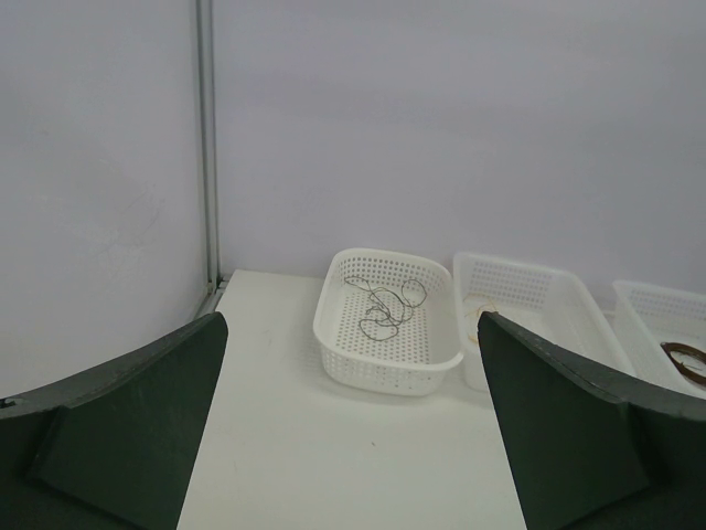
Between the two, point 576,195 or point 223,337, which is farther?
point 576,195

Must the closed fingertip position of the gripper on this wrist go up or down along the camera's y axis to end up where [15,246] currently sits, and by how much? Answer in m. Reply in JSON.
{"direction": "up", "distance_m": 0.040}

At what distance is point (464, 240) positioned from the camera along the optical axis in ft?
3.022

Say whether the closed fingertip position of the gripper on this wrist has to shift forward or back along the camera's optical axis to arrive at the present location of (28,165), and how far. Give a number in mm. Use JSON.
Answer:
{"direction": "forward", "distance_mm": 233}

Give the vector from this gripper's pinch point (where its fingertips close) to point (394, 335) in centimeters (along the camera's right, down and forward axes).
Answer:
(7.4, 10.1, 66.8)

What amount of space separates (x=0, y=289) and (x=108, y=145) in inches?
8.49

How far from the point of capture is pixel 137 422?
0.297 feet

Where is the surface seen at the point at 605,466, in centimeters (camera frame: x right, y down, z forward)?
(4.4, 3.4, 7.5)

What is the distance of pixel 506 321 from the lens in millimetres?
130

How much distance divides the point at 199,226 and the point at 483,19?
63.5 centimetres

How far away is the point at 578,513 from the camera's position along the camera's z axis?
0.084 m

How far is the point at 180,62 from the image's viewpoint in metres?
0.680

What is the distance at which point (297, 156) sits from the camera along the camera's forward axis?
2.734 feet

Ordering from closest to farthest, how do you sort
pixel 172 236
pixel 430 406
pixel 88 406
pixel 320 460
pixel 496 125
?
pixel 88 406, pixel 320 460, pixel 430 406, pixel 172 236, pixel 496 125

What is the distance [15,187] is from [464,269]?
779 mm

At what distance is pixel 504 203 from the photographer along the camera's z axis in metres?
0.876

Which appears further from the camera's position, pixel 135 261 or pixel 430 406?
pixel 430 406

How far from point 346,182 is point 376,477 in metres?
0.538

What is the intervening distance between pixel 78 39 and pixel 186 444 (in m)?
0.482

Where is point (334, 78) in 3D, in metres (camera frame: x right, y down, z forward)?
(-0.037, -0.341, 0.761)

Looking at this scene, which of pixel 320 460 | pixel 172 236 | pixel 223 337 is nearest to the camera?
pixel 223 337

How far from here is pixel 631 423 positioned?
0.067 metres

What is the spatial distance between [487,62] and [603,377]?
0.777 m

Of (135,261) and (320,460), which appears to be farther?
(135,261)

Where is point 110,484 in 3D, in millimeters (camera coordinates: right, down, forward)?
(-46, 40, 81)

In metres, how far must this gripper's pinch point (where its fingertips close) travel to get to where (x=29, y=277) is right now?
0.393

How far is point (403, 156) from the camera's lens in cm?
83.0
